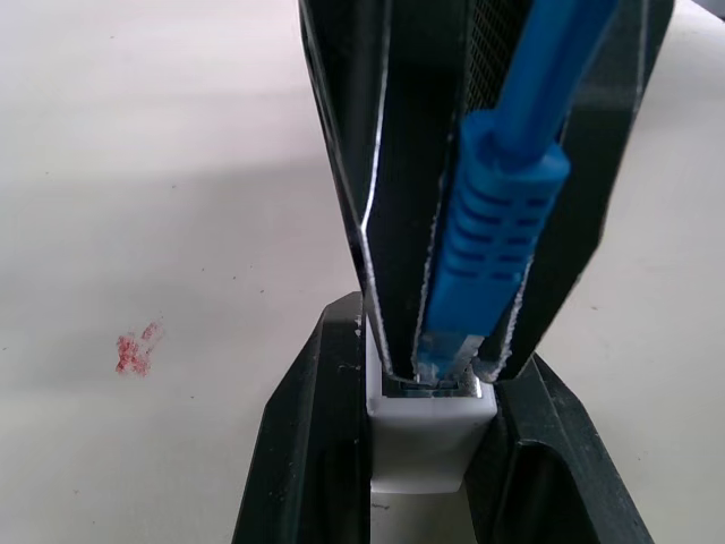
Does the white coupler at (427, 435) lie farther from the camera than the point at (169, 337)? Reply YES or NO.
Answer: NO
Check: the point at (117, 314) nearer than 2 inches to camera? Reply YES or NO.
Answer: NO
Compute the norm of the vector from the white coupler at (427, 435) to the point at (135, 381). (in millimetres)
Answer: 70 millimetres
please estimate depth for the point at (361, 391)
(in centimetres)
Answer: 6.5 centimetres
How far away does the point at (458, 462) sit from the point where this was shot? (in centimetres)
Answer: 7.1 centimetres
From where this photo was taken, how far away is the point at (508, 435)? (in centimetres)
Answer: 6.1 centimetres
